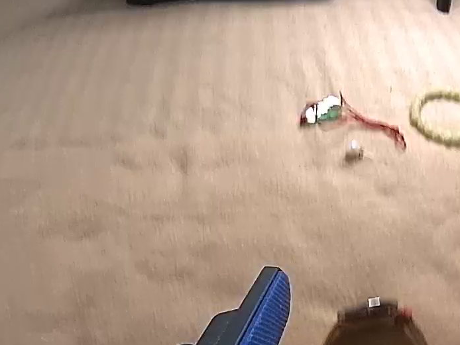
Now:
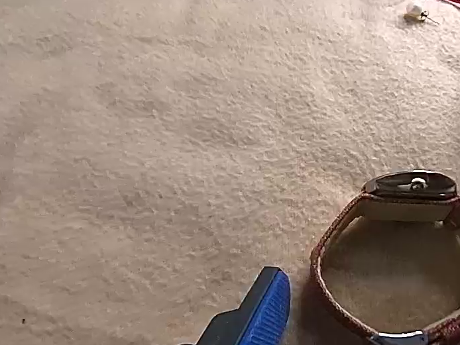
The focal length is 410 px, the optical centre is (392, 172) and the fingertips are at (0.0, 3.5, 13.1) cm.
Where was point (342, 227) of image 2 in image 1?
[330, 338]
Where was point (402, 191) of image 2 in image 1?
[362, 315]
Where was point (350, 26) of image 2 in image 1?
[306, 177]
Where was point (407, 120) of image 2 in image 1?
[360, 251]
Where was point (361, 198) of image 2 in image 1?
[338, 323]
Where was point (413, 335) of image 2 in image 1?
out of view
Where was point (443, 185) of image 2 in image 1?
[388, 307]
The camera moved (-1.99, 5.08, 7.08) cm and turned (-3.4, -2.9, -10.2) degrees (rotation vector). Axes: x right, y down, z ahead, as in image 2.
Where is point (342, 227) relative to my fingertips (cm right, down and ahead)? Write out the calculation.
In image 1: (330, 338)
Lens distortion: too large to triangulate
Depth ≈ 12.9 cm
Right of the camera = (x − centre x) × depth ÷ focal length = (342 − 392) × 12.9 ÷ 410 = -1.6 cm
Down from the camera = (y − centre y) × depth ÷ focal length = (227 − 172) × 12.9 ÷ 410 = 1.7 cm
Offset = (right, down, depth) − fingertips = (-1.6, 1.7, 12.9) − (0.0, 3.5, 13.1) = (-1.6, -1.8, -0.2) cm
Between the fingers? maybe
